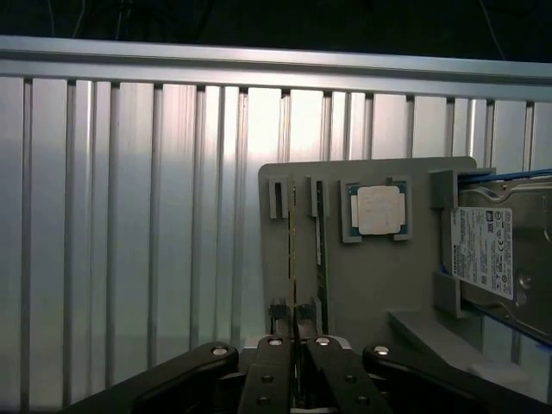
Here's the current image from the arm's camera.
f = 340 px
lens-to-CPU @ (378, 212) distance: 30.0 cm
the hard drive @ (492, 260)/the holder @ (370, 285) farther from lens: the holder
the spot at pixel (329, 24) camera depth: 112.7 cm
